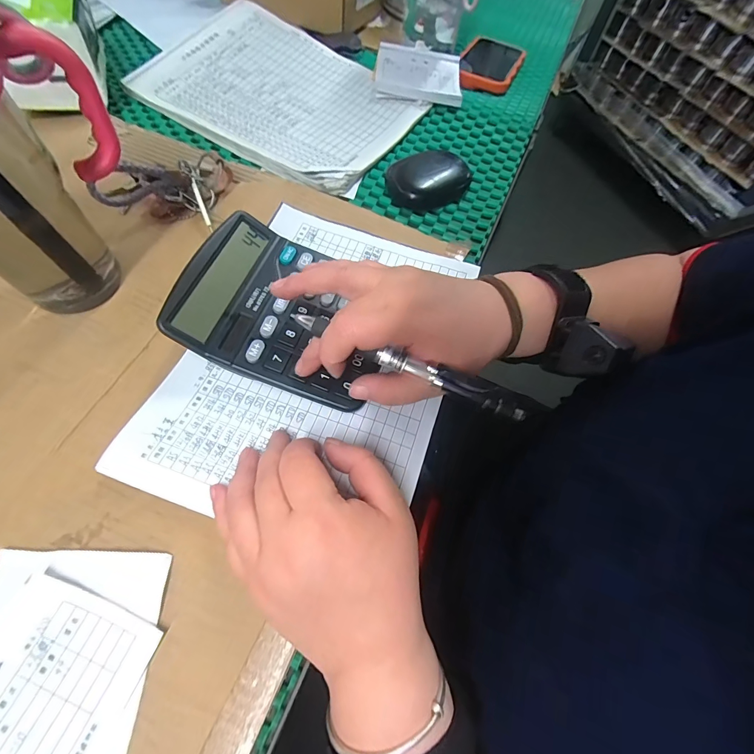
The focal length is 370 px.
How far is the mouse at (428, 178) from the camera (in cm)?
38.3
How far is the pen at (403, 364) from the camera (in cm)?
21.6
